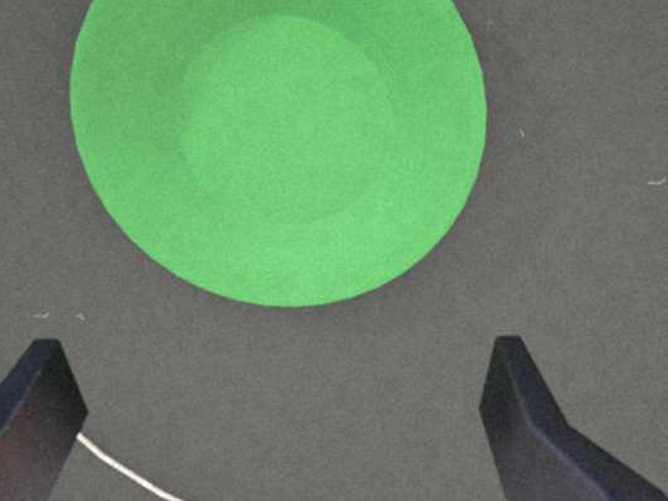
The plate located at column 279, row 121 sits 218 mm from the camera.
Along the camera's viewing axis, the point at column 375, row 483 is 357 mm out.
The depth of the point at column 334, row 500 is 366 mm.
